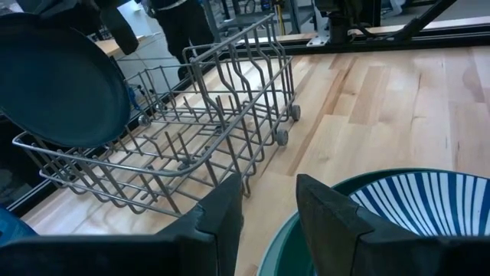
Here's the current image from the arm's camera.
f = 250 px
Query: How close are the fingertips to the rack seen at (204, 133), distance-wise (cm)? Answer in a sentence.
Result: The gap between the jaw tips and the rack seen at (204, 133) is about 37.6 cm.
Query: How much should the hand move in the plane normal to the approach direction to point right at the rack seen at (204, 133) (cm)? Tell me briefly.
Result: The gripper should go 9.2 cm left and 9.4 cm down.
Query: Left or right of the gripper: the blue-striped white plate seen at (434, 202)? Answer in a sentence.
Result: To line up with the blue-striped white plate, the gripper must shift right.
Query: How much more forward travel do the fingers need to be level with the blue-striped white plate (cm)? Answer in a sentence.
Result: Projected onto the approach axis, the distance from the fingertips to the blue-striped white plate comes to 9.5 cm.
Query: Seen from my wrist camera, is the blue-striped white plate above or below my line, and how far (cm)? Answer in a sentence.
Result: In the gripper frame, the blue-striped white plate's up/down displacement from the approach line is 7.4 cm down.
